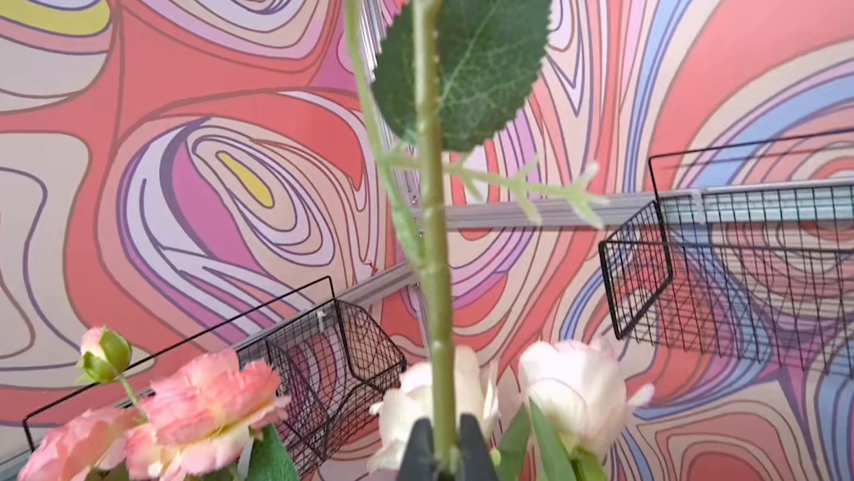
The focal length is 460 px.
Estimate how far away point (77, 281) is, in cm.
51.2
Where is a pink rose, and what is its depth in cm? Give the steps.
Location: (206, 409)
Edges: (173, 375), (228, 464)
Size in pixels = sqrt((228 - 173)^2 + (464 - 375)^2) = 105 px
Actual size ≈ 5.0 cm
Depth = focal length * actual size / size in pixels = 460 * 5.0 / 105 = 21.9 cm
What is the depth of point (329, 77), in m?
0.76
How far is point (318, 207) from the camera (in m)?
0.72
